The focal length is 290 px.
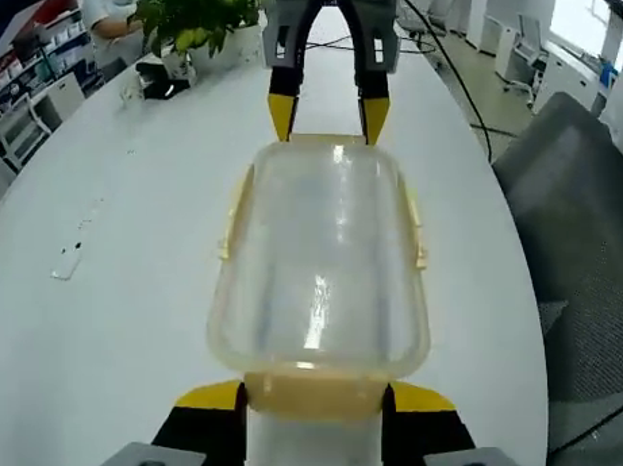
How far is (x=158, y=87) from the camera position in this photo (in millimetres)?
605

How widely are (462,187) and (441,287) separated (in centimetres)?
15.8

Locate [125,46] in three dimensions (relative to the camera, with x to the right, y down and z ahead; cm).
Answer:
(-88.0, -90.4, 92.0)

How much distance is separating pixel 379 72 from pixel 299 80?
0.194 ft

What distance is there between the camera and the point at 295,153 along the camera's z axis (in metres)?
0.21

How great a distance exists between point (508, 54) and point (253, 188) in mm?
3656

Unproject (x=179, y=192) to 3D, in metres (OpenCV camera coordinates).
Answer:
(-0.177, -0.056, 0.353)

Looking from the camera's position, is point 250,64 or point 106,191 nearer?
point 106,191

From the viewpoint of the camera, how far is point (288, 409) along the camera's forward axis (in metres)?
0.10

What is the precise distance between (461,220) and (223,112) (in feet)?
1.42

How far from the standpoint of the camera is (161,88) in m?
0.60

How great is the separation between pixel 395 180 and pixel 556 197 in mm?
272

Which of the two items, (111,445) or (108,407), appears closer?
(111,445)

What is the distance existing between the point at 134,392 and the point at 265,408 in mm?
190

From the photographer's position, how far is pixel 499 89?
2383 mm

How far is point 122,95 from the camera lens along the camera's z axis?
0.54 metres

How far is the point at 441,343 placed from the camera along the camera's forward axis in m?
0.22

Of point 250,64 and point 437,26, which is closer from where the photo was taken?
point 250,64

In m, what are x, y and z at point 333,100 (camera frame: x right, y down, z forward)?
(0.038, -0.241, 0.481)

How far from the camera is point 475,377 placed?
0.20 meters

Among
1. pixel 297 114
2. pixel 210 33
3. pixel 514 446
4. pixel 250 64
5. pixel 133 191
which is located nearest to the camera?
pixel 514 446

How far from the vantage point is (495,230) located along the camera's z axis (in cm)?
29.1

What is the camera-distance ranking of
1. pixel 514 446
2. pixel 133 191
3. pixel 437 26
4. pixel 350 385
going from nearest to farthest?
pixel 350 385 → pixel 514 446 → pixel 133 191 → pixel 437 26
